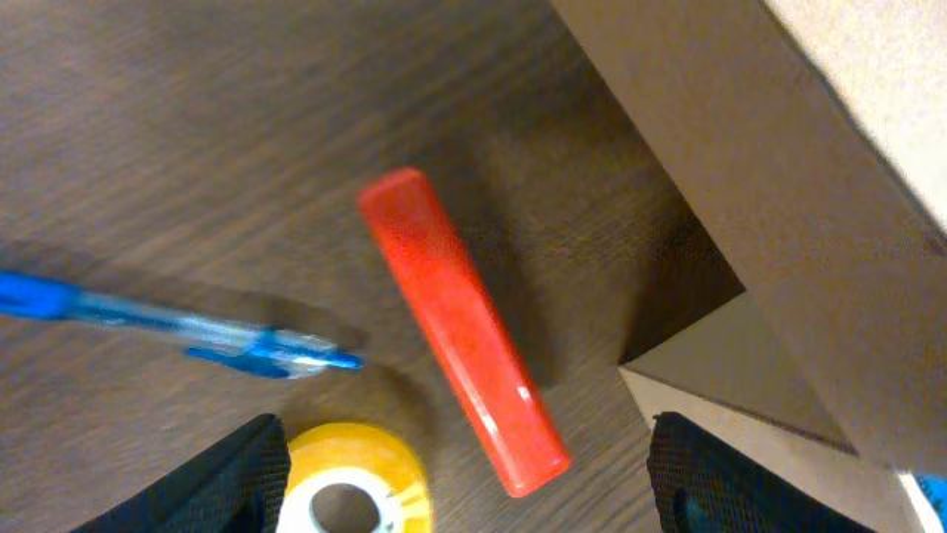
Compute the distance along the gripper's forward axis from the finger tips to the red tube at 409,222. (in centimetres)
approx. 5.1 cm

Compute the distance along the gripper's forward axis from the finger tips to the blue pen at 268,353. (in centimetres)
approx. 5.3 cm

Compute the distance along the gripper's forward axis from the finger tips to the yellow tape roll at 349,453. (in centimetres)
approx. 3.5 cm

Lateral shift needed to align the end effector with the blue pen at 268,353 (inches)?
left: 2.5 in

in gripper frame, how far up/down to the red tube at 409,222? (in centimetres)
up: 2.6 cm

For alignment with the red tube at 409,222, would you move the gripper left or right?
left

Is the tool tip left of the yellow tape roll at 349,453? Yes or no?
no

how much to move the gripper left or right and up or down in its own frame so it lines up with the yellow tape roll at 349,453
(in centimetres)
left: 3.7 cm, down: 4.3 cm

